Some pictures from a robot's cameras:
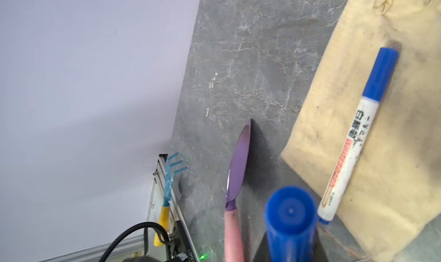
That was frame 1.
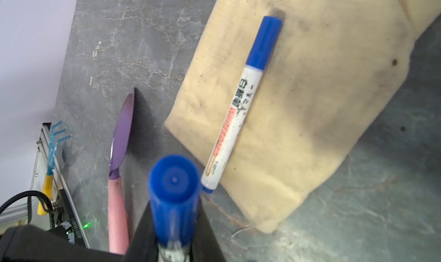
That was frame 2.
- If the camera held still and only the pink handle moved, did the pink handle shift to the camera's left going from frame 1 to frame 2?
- Yes.
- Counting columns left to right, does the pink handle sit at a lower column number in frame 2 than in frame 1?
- Yes.
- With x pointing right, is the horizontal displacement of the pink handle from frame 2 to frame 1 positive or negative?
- Positive.
